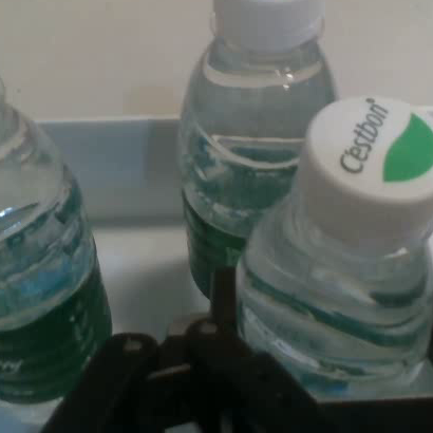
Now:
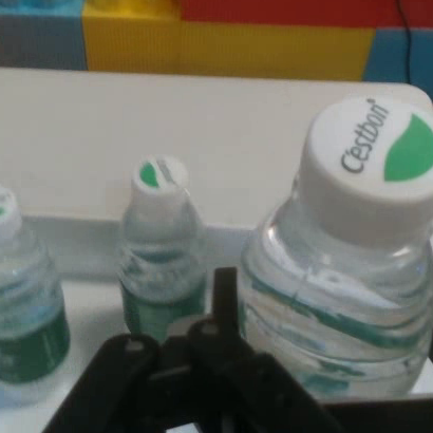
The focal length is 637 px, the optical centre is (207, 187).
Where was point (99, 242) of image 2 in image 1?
[134, 161]
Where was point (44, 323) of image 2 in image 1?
[67, 296]
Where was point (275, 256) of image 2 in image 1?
moved
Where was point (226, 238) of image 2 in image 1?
hidden
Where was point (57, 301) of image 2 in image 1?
[86, 257]
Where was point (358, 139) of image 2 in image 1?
moved
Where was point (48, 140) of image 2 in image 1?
[32, 40]
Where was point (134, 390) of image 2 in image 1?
on the gripper
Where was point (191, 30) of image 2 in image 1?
out of view
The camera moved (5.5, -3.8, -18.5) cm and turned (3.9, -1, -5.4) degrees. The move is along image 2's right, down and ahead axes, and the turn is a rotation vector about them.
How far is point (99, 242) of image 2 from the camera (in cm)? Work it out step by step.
Same point in image 1: (134, 161)
Lens distortion: small
Corrected for the turn = (134, 161) rotated by (-3.9, 1, 5.4) degrees = (146, 198)
Disparity in x = 146 − 99 = 47 px
Pixels from centre = 146 − 207 = -61 px
Depth = (focal length × move right − pixels from centre × move ahead) / disparity = (637 × 5.5 − (-61) × (-18.5)) / 47 = (3503.5 − 1128.5) / 47 = 2375 / 47 = 50.5 cm
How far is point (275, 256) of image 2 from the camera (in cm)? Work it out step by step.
Same point in image 1: it moved, so can't triangulate
Depth by eye ≈ 15.2 cm
